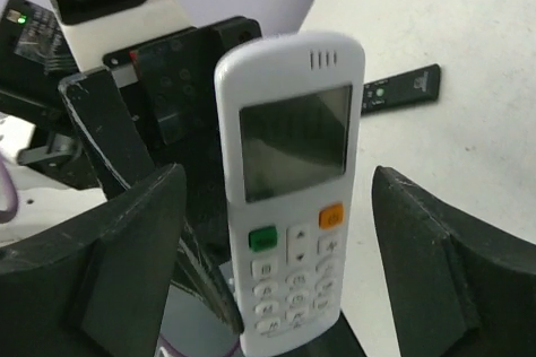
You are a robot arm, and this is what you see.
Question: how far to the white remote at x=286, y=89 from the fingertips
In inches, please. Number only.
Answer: 1.4

